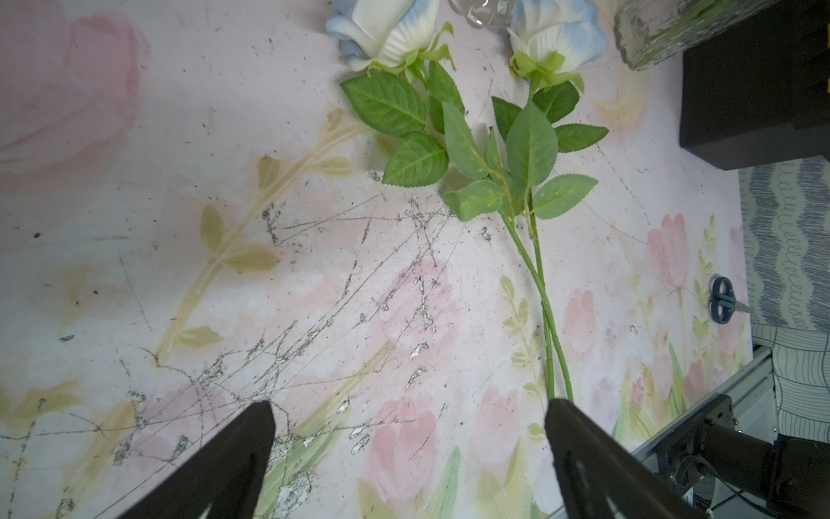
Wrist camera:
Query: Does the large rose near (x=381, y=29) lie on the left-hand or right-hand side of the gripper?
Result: Looks like left.
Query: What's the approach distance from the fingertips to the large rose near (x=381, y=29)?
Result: 0.15 metres ahead.
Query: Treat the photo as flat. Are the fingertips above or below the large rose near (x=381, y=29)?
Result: The fingertips appear below the large rose near (x=381, y=29) in the photo.
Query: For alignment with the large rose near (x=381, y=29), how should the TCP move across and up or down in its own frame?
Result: Move 0.02 metres to the left and 0.12 metres up.
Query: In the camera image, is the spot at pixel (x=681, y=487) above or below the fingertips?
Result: In the camera image, the spot at pixel (x=681, y=487) is below the fingertips.
